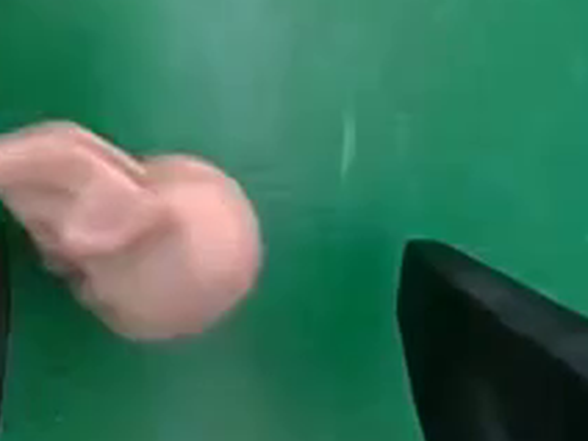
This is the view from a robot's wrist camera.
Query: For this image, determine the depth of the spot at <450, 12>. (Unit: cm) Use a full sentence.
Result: From the viewpoint of this photo, the spot at <450, 12> is 11.1 centimetres away.
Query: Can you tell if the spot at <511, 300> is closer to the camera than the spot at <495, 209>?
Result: yes
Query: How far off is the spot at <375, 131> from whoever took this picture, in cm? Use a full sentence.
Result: The camera is separated from the spot at <375, 131> by 11.2 centimetres.
